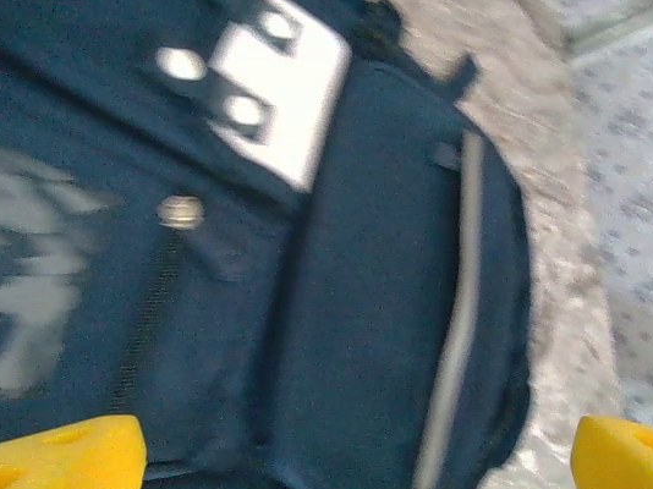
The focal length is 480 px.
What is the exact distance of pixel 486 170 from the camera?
1.066 ft

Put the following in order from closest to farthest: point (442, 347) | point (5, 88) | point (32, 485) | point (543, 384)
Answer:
point (32, 485)
point (5, 88)
point (442, 347)
point (543, 384)

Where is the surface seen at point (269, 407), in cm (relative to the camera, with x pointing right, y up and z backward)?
(-2.5, -7.1, -20.8)

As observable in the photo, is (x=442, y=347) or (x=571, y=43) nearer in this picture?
(x=442, y=347)

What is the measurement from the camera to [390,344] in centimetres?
25.7

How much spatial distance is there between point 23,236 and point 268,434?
0.12m

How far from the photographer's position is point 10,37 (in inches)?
6.95

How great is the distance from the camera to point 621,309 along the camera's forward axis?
647 mm

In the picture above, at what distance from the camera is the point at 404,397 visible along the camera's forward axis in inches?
10.06

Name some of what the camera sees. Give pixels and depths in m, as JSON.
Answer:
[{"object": "backpack", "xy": [369, 275], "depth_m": 0.255}]

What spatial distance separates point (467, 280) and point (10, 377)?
0.23 meters

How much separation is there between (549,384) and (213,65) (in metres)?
0.46

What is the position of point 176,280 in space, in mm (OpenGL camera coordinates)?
(-61, -15, -195)

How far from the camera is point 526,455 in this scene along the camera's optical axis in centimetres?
45.8

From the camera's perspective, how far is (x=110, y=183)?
0.19 meters

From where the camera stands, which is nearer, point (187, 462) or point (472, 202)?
point (187, 462)

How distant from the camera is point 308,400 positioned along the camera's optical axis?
22.1cm

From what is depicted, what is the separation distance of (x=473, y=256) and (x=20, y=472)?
10.42 inches
